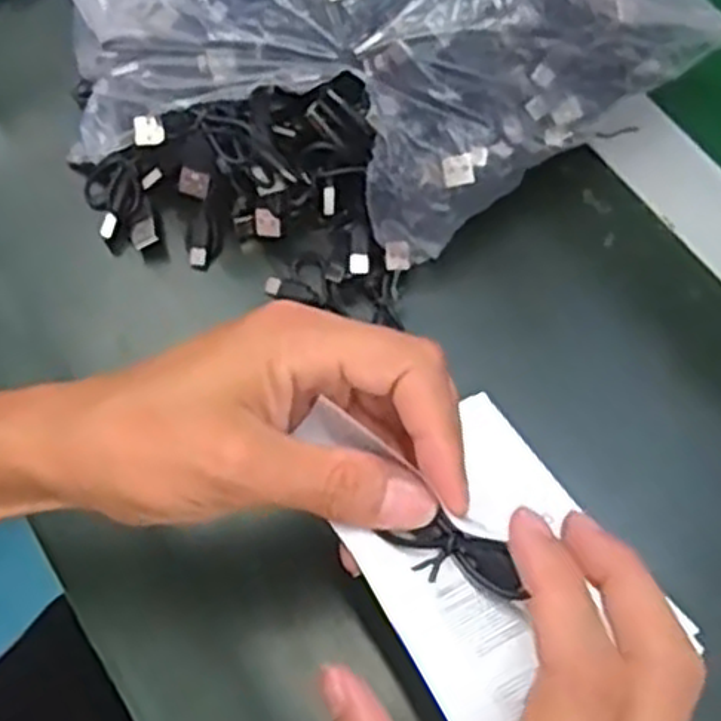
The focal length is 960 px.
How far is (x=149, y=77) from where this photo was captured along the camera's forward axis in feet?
1.310

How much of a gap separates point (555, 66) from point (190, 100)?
0.149 m

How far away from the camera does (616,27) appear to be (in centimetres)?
38.8

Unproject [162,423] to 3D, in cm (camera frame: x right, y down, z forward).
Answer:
(-5.6, 1.8, 26.8)

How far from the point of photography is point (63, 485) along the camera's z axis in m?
0.274

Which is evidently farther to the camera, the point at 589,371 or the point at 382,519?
the point at 589,371

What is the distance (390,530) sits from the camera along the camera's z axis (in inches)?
10.64

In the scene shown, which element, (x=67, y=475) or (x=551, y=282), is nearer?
(x=67, y=475)

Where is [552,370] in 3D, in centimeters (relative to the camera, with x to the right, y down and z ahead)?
(8.6, 0.4, 43.8)

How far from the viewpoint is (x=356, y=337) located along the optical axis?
264 millimetres

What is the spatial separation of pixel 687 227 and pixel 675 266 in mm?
20

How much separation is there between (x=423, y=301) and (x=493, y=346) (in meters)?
0.038

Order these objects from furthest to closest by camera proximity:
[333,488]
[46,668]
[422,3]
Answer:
[46,668], [422,3], [333,488]

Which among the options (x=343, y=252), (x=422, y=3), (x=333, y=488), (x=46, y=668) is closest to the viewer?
(x=333, y=488)

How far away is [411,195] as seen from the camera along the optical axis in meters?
0.394

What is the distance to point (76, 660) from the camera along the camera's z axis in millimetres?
559

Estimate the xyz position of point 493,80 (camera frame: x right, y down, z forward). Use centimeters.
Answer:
(5.2, -11.1, 38.5)

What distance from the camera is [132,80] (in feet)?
1.324

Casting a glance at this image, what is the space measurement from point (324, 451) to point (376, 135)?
16.4cm

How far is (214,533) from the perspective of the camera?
0.472m

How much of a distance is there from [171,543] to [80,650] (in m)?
0.148

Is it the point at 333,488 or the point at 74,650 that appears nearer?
the point at 333,488

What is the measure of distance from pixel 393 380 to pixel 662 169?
0.236 m
